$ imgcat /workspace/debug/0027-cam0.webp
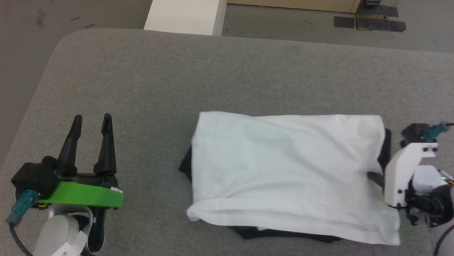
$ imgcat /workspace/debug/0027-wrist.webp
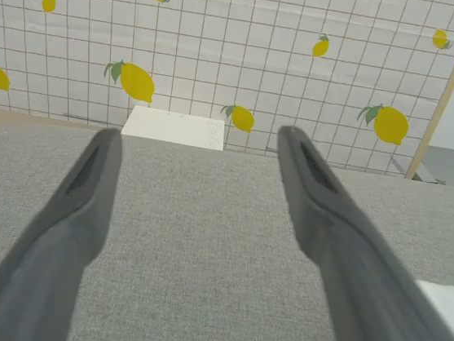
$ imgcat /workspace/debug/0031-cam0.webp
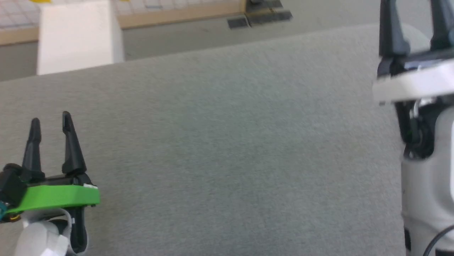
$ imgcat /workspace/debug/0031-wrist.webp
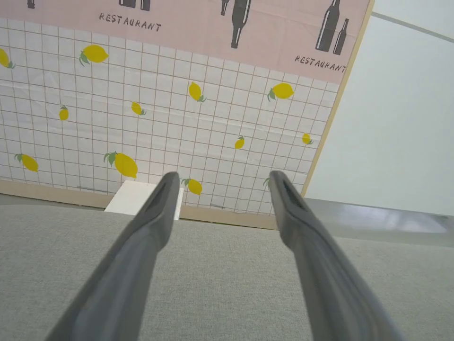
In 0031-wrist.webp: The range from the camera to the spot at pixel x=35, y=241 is 28 cm.
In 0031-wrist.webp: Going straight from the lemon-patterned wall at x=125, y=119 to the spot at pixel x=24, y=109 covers 33 cm.
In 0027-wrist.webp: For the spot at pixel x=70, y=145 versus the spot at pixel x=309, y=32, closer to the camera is the spot at pixel x=70, y=145.
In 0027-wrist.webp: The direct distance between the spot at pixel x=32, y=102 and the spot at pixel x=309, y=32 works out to 68 cm.
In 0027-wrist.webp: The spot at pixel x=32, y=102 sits 94 cm from the camera.
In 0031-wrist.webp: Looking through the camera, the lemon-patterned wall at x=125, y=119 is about 76 cm away.
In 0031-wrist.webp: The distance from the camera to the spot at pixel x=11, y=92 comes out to 68 cm.
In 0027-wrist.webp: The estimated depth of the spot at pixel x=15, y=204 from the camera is 32 cm.
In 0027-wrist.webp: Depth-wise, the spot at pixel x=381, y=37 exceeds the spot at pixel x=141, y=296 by 57 cm.
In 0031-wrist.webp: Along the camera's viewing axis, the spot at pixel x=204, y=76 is 72 cm out.
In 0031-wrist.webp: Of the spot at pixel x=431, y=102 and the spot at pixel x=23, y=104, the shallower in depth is the spot at pixel x=23, y=104.
